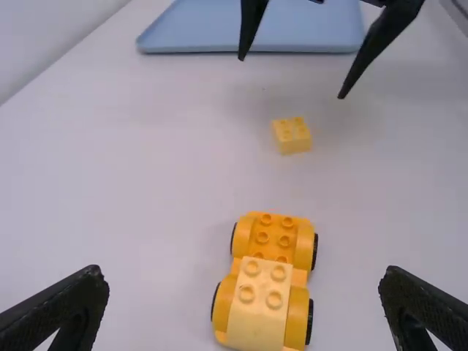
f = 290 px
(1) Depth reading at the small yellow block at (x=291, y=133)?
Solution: Estimated at 284 millimeters.
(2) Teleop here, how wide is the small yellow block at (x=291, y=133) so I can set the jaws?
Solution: 35 millimeters, roughly.
